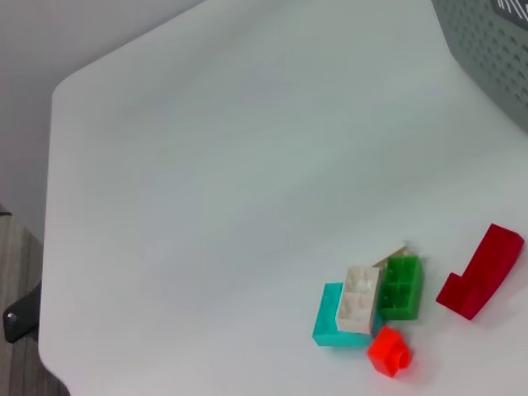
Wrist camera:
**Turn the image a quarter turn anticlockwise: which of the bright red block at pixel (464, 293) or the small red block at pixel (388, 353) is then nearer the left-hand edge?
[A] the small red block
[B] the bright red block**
B

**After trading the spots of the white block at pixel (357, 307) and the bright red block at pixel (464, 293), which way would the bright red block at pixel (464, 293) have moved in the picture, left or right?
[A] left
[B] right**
A

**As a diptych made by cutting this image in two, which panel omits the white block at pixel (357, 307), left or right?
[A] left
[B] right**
A

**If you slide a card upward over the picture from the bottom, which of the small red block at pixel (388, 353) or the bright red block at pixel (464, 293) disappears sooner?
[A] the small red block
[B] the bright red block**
A

